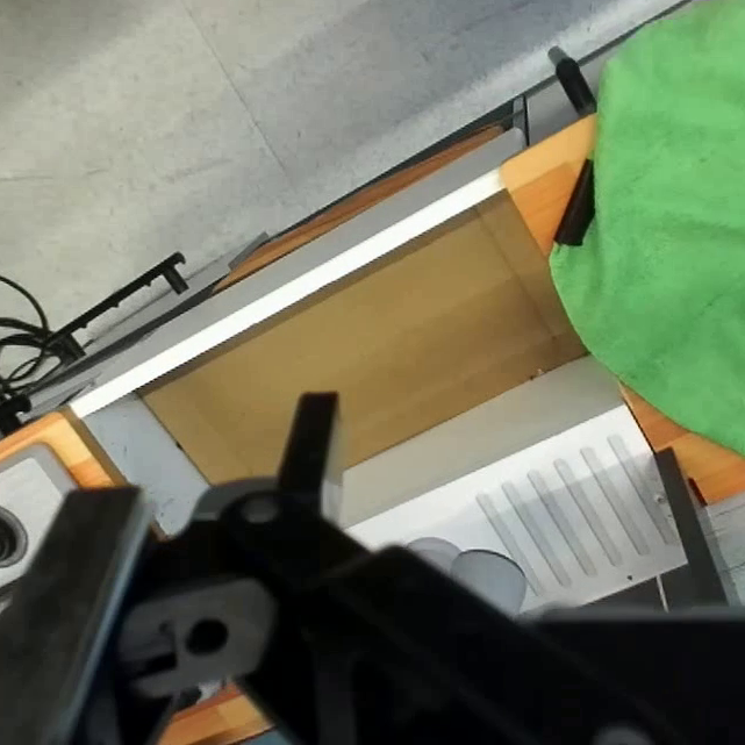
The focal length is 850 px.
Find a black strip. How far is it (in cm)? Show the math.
Position in the image: (578, 214)
Endpoints: (566, 244), (593, 179)
Apparent span = √((593 − 566)² + (244 − 179)²) = 70 px
Real span ≈ 3.9 cm
Depth = focal length × real span / apparent span = 850 × 3.9 / 70 = 47.4 cm
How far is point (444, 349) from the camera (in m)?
0.622
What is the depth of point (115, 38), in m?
1.093
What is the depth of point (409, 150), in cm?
110.0
